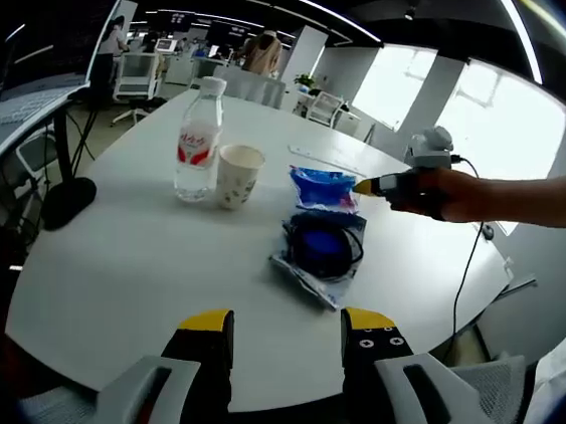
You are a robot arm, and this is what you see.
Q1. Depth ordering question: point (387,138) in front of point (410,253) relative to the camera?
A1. Nope

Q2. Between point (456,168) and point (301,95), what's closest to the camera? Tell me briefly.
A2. Comparing how far point (456,168) and point (301,95) are from the camera, the nearer is point (456,168).

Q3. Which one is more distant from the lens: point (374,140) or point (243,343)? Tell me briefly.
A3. Looking at point (374,140) and point (243,343), the one further back is point (374,140).

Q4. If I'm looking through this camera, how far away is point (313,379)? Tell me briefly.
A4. Measured from the camera, point (313,379) is 0.16 m away.

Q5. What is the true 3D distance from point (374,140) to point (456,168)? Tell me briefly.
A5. Measured in 3D, the distance from point (374,140) to point (456,168) is 1.66 m.

